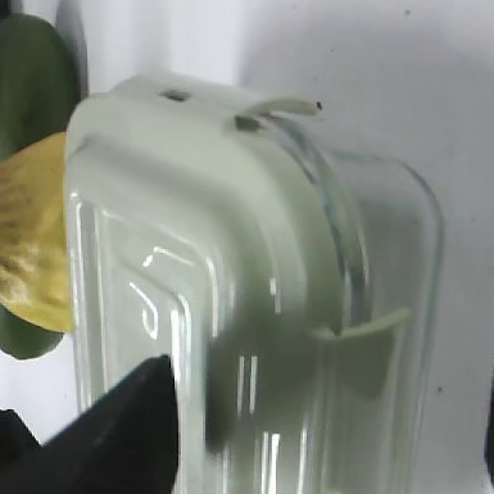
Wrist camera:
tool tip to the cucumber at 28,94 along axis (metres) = 0.18
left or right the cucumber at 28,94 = left
